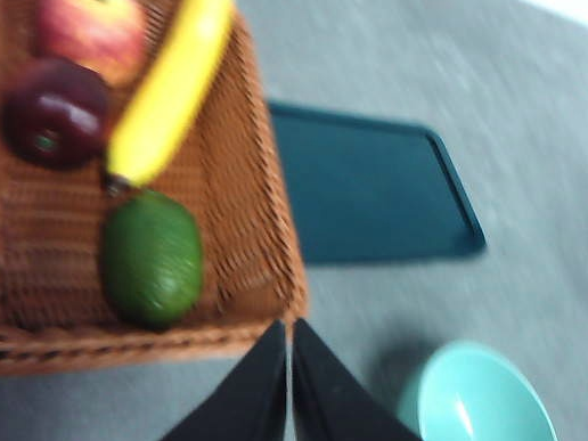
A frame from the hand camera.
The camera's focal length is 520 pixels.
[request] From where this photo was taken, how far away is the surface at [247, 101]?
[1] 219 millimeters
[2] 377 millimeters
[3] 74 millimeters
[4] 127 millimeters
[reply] 2
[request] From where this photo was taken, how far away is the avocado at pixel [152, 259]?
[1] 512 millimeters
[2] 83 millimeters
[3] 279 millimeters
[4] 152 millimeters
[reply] 3
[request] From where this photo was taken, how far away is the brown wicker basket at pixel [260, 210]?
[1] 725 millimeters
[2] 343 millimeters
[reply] 2
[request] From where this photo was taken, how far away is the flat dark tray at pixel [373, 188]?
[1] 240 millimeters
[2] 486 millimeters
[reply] 2
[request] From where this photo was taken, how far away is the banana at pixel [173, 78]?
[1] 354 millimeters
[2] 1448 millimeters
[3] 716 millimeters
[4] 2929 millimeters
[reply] 1
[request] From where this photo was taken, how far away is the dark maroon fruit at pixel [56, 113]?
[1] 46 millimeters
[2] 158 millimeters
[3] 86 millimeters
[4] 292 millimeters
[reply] 4
